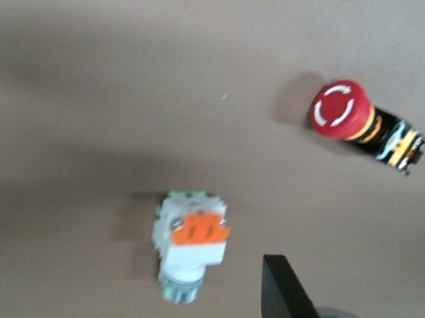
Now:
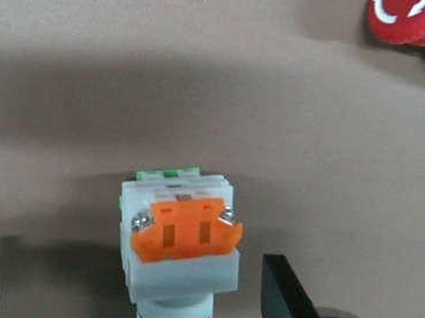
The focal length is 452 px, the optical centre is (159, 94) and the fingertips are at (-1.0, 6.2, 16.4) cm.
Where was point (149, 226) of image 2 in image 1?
[182, 227]
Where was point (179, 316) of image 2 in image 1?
[186, 275]
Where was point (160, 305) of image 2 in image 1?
[178, 269]
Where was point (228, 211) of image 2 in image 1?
[222, 220]
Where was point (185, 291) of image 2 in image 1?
[193, 262]
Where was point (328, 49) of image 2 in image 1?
[286, 128]
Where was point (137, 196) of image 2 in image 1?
[173, 208]
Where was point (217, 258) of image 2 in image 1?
[214, 245]
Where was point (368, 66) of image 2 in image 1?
[306, 140]
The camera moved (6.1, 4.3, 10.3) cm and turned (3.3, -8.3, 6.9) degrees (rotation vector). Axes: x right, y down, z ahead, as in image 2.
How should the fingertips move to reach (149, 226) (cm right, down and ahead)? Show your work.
Same point in image 1: (182, 227)
Lens distortion: small
Corrected for the turn = (182, 227) rotated by (-3.3, 8.3, -6.9) degrees = (268, 251)
Disparity in x = 268 - 149 = 119 px
Pixels from centre = 268 - 159 = 109 px
Depth = (focal length · move right - pixels from centre · move ahead) / disparity = (452 · 6.1 - 109 · 10.3) / 119 = (2757.2 - 1122.7) / 119 = 1634.5 / 119 = 13.7 cm
Right of the camera = (x - centre x) · depth / focal length = (149 - 159) · 13.7 / 452 = -0.3 cm
Down from the camera = (y - centre y) · depth / focal length = (226 - 94) · 13.7 / 452 = 4.0 cm
From the fingertips = (right, down, depth) - fingertips = (-0.3, 4.0, 13.7) - (-1.0, 6.2, 16.4) = (0.7, -2.2, -2.7) cm
Between the fingers? no
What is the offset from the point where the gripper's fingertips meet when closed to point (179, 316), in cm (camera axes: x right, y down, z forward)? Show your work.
Same point in image 1: (186, 275)
Lens distortion: small
Corrected for the turn = (186, 275) rotated by (-3.3, 8.3, -6.9) degrees = (279, 302)
Disparity in x = 279 - 179 = 100 px
Pixels from centre = 279 - 159 = 120 px
Depth = (focal length · move right - pixels from centre · move ahead) / disparity = (452 · 6.1 - 120 · 10.3) / 100 = (2757.2 - 1236) / 100 = 1521.2 / 100 = 15.2 cm
Right of the camera = (x - centre x) · depth / focal length = (179 - 159) · 15.2 / 452 = 0.7 cm
Down from the camera = (y - centre y) · depth / focal length = (316 - 94) · 15.2 / 452 = 7.5 cm
From the fingertips = (right, down, depth) - fingertips = (0.7, 7.5, 15.2) - (-1.0, 6.2, 16.4) = (1.7, 1.3, -1.2) cm
Between the fingers? maybe
